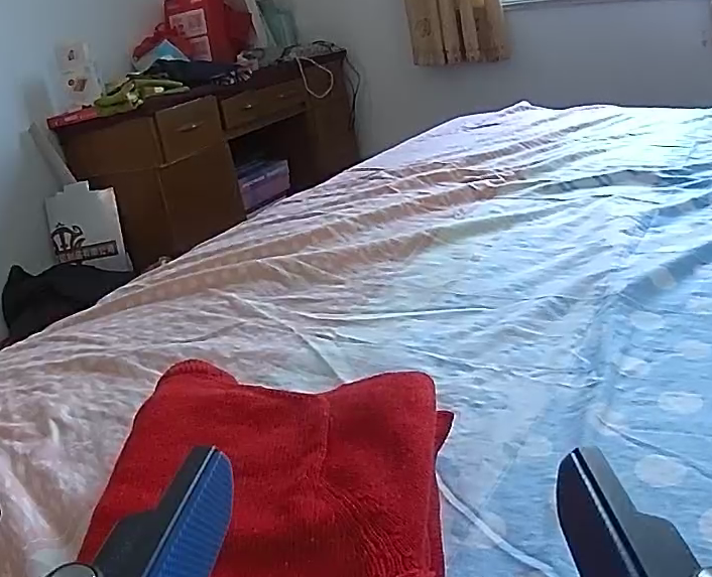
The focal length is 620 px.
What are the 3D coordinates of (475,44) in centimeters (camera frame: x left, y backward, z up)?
(-43.2, -213.8, 90.1)

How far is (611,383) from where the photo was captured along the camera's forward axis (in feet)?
1.222

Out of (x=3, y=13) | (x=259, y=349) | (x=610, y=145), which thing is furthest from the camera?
(x=3, y=13)

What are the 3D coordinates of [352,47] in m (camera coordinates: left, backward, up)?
(0.023, -2.484, 1.015)

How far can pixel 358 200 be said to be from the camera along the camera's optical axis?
87.6cm

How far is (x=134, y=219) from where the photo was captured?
6.339ft

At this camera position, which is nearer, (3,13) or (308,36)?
(3,13)

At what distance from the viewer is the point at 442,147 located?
118.7 cm

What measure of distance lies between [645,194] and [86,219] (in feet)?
5.862

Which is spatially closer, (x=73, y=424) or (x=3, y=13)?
(x=73, y=424)

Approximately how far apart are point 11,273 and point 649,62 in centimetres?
231.3

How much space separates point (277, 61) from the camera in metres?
2.234

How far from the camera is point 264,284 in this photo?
632mm

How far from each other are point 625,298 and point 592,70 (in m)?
1.851

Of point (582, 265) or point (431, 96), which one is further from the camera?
point (431, 96)

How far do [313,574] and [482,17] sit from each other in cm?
222.9

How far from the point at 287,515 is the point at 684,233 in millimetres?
514

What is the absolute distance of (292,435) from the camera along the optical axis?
0.321 m

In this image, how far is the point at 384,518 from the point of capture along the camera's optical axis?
231 millimetres

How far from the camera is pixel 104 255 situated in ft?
6.518

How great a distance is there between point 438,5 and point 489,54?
26.9 cm

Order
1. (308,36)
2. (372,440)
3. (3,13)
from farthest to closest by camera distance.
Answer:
(308,36) → (3,13) → (372,440)

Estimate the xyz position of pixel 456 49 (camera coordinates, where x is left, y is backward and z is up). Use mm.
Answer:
(-366, -2173, 891)
